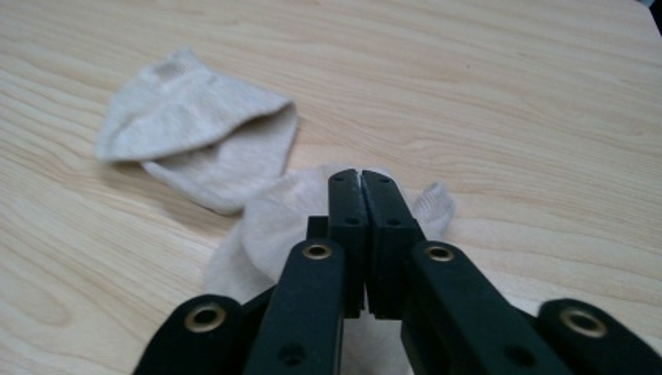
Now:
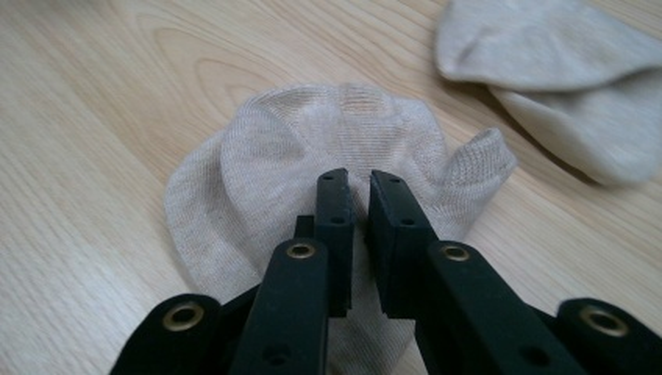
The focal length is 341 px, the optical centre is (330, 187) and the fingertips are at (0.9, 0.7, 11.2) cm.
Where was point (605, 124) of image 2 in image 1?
[230, 166]
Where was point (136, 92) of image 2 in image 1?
out of view
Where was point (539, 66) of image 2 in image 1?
[167, 136]
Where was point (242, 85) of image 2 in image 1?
out of view
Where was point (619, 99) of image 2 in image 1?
[247, 142]
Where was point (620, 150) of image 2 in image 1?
[232, 186]
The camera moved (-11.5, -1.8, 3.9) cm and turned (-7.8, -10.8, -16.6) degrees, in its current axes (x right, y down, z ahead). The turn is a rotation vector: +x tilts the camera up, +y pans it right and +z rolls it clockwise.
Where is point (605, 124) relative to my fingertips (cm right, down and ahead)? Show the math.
Match in image 1: (230, 166)
Lens distortion: small
Without the rotation = (230, 166) rotated by (7.8, 10.8, 16.6) degrees = (311, 102)
Shift in x = 311 - 605 = -294 px
Pixels from centre = 311 - 330 = -19 px
Depth = (focal length * move right - pixels from centre * move ahead) / shift = (341 * (-11.5) - (-19) * 3.9) / (-294) = (-3921.5 - (-74.1)) / (-294) = -3847.4 / (-294) = 13.1 cm
Right of the camera = (x - centre x) * depth / focal length = (605 - 330) * 13.1 / 341 = 10.6 cm
Down from the camera = (y - centre y) * depth / focal length = (124 - 187) * 13.1 / 341 = -2.4 cm
Offset = (right, down, depth) - fingertips = (10.6, -2.4, 13.1) - (0.9, 0.7, 11.2) = (9.7, -3.1, 1.9) cm
If I closed now, would that point be between the fingertips? no
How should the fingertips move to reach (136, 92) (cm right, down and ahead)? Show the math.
Match in image 1: out of view, so can't triangulate
Depth by eye: about 13.6 cm
Right of the camera = (x - centre x) * depth / focal length = (136 - 330) * 13.6 / 341 = -7.7 cm
Down from the camera = (y - centre y) * depth / focal length = (92 - 187) * 13.6 / 341 = -3.8 cm
Offset = (right, down, depth) - fingertips = (-7.7, -3.8, 13.6) - (0.9, 0.7, 11.2) = (-8.6, -4.5, 2.4) cm
If I closed now, would that point be between the fingertips? no
